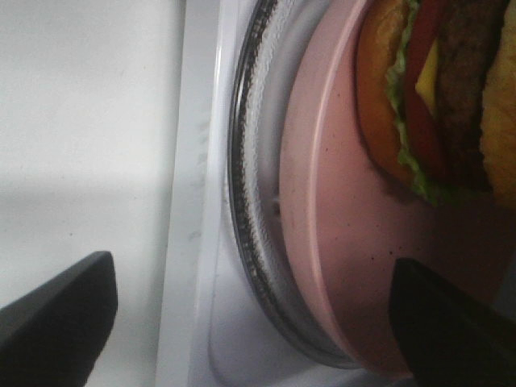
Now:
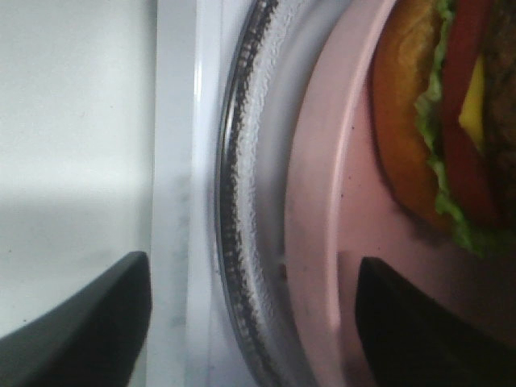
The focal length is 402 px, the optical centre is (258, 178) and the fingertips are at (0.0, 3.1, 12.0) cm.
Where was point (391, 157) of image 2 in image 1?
[367, 120]
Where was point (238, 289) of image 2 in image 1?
[241, 211]
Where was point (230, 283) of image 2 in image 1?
[235, 206]
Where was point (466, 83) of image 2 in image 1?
[424, 59]
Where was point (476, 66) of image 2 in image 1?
[433, 46]
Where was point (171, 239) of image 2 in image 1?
[191, 172]
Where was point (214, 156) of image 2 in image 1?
[228, 102]
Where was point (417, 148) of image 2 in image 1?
[386, 112]
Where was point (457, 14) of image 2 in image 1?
[422, 5]
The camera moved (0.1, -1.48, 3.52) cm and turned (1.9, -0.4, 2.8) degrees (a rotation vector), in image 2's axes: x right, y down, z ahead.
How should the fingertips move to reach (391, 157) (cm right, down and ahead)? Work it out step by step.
Match in image 1: (367, 120)
Lens distortion: small
Without the rotation = (367, 120) rotated by (-1.9, 0.4, -2.8) degrees = (367, 128)
Shift in y = 128 - 157 = -29 px
Pixels from centre = 128 - 178 = -50 px
Depth = (focal length * move down - pixels from centre * move ahead) / shift = (402 * (-1.48) - (-50) * 3.52) / (-29) = (-594.96 - (-176)) / (-29) = -418.96 / (-29) = 14.4 cm
Right of the camera = (x - centre x) * depth / focal length = (391 - 258) * 14.4 / 402 = 4.8 cm
Down from the camera = (y - centre y) * depth / focal length = (157 - 178) * 14.4 / 402 = -0.8 cm
Offset = (right, down, depth) - fingertips = (4.8, -0.8, 14.4) - (0.0, 3.1, 12.0) = (4.8, -3.9, 2.4) cm
Between the fingers? no
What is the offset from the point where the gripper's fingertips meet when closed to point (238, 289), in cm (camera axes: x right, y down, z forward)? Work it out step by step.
Match in image 1: (241, 211)
Lens distortion: small
Without the rotation = (241, 211) rotated by (-1.9, 0.4, -2.8) degrees = (246, 225)
Shift in y = 225 - 289 = -64 px
Pixels from centre = 225 - 178 = 47 px
Depth = (focal length * move down - pixels from centre * move ahead) / shift = (402 * (-1.48) - 47 * 3.52) / (-64) = (-594.96 - 165.44) / (-64) = -760.4 / (-64) = 11.9 cm
Right of the camera = (x - centre x) * depth / focal length = (238 - 258) * 11.9 / 402 = -0.6 cm
Down from the camera = (y - centre y) * depth / focal length = (289 - 178) * 11.9 / 402 = 3.3 cm
Offset = (right, down, depth) - fingertips = (-0.6, 3.3, 11.9) - (0.0, 3.1, 12.0) = (-0.6, 0.2, -0.1) cm
Between the fingers? yes
